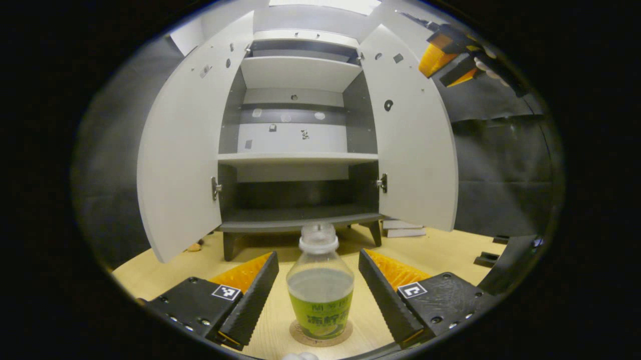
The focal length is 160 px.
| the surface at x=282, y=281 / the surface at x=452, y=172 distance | 47.3 cm. |
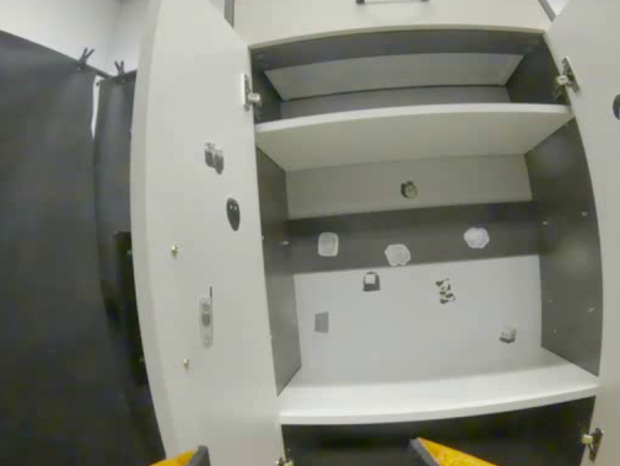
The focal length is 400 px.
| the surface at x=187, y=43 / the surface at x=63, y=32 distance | 139.0 cm. |
